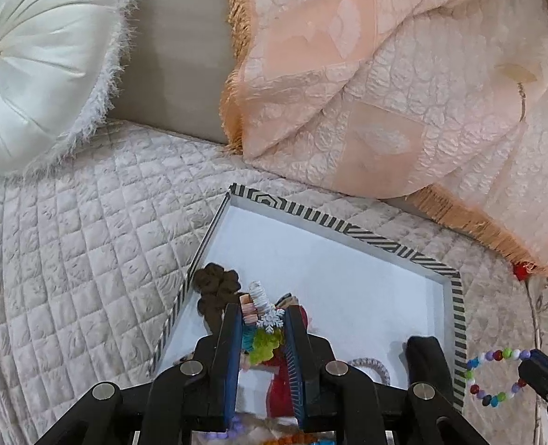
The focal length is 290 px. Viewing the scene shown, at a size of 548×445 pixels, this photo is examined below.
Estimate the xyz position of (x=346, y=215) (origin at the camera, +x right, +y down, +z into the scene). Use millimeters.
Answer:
(101, -11, 395)

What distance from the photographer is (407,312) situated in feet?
1.048

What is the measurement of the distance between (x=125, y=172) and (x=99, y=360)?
0.807ft

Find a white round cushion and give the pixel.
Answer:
(32, 58)

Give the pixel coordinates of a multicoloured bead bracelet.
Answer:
[494,377]

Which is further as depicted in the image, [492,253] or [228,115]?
[492,253]

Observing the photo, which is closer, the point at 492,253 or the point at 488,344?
the point at 488,344

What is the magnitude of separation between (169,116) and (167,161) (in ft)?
0.333

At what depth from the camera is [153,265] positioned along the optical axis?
28.5 cm

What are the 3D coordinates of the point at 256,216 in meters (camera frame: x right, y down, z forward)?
(-0.021, -0.007, 0.349)

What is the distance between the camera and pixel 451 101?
0.298 metres

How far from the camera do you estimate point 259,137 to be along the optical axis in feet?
1.266

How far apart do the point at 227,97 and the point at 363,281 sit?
27.3 centimetres

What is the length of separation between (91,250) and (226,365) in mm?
279

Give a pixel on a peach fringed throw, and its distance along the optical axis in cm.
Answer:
[429,81], 29.9 cm

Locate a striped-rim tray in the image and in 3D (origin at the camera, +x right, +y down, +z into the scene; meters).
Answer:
(405, 259), at (0.173, 0.046, 0.348)

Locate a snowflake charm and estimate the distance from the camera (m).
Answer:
(270, 319), 0.127 m

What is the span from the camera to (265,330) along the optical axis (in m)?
0.129

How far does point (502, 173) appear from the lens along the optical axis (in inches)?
12.94

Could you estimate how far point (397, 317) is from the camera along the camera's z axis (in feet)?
1.023

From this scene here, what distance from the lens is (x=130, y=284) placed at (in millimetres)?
266

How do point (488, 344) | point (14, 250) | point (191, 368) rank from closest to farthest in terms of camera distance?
point (191, 368), point (14, 250), point (488, 344)
